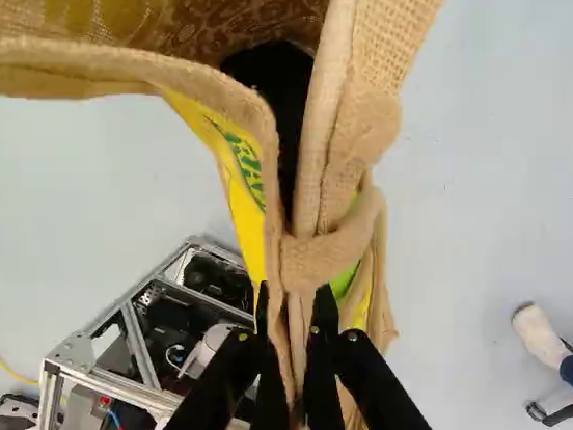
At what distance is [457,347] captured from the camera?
94.5 cm

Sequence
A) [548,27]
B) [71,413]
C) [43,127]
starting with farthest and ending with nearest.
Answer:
[43,127] → [548,27] → [71,413]

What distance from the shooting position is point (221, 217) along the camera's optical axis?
2.815 feet

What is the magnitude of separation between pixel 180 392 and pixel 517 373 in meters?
1.36

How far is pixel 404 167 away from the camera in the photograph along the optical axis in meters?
0.78

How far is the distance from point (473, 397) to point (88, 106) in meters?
1.86

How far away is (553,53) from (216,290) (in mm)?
1199

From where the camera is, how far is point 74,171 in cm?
84.0

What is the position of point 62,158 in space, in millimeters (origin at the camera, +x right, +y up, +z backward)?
(-722, 180, -830)

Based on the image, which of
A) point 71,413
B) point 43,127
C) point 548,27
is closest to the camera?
point 71,413

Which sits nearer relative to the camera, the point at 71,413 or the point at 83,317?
the point at 71,413

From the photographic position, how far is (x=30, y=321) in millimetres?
1012

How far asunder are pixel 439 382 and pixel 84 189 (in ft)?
5.19

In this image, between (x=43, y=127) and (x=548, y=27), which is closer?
(x=548, y=27)

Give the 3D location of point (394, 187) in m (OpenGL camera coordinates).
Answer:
(0.352, 0.087, -0.797)

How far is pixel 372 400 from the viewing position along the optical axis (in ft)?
0.30

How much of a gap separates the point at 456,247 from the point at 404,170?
34.2cm

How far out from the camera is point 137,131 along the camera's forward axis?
0.80 meters

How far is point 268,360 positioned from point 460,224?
3.043 ft

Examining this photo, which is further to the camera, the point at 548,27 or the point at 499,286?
the point at 499,286

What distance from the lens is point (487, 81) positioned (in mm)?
700

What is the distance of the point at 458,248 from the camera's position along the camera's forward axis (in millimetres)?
837

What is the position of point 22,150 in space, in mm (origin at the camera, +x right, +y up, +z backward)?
(-857, 209, -828)
